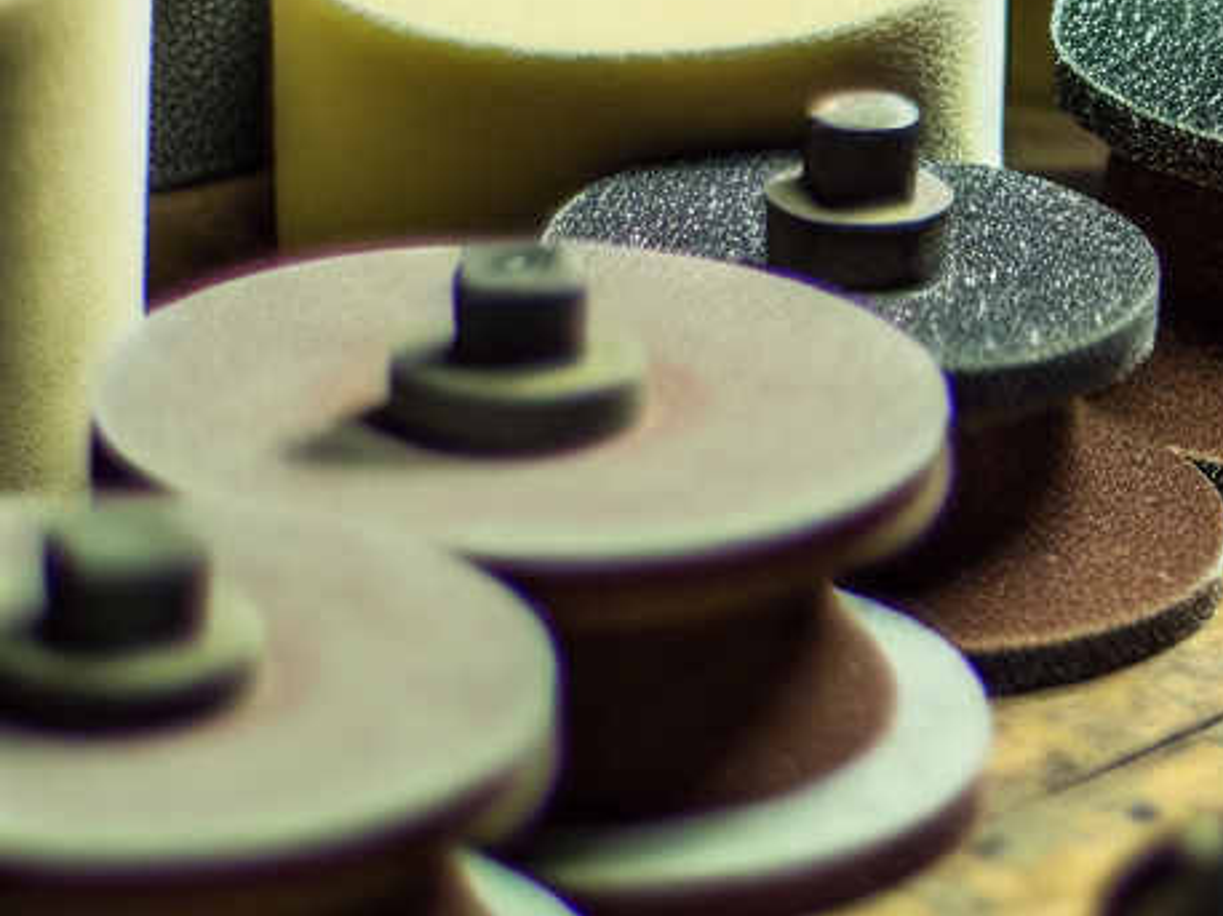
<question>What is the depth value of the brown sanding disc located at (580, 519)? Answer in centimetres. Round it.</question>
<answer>about 56 centimetres</answer>
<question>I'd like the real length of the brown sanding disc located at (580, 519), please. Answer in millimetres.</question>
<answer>about 83 millimetres</answer>
